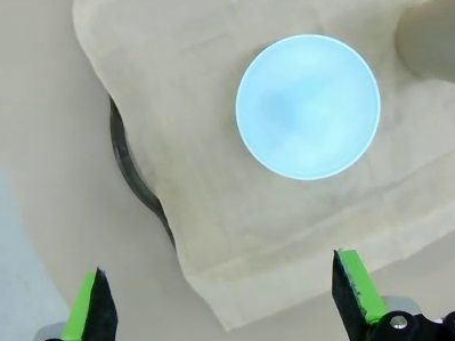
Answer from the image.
* **the light blue bowl near (308, 98) grip opening:** 11.4 centimetres
